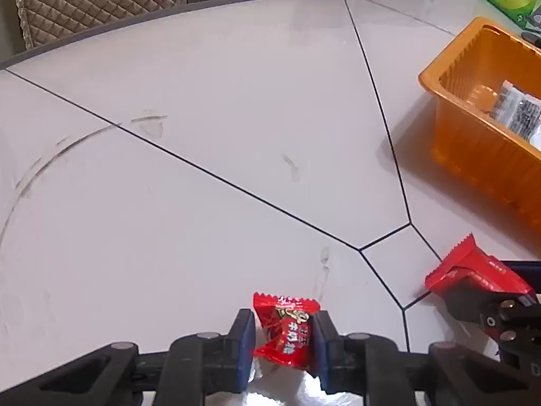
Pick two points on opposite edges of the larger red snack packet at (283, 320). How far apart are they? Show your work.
Physical size ≈ 2.8 cm
Opposite edges: (278, 363), (287, 296)
Size in pixels = √((287 - 278)² + (363 - 296)²) = 68 px
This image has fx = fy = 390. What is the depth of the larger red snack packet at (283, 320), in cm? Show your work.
Distance = focal length · physical size / size in pixels = 390 · 2.8 / 68 = 16.1 cm
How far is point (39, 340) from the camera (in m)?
0.177
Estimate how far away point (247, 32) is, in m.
0.373
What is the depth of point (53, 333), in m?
0.181
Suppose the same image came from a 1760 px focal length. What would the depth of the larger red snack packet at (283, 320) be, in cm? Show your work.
Distance = focal length · physical size / size in pixels = 1760 · 2.8 / 68 = 72.5 cm
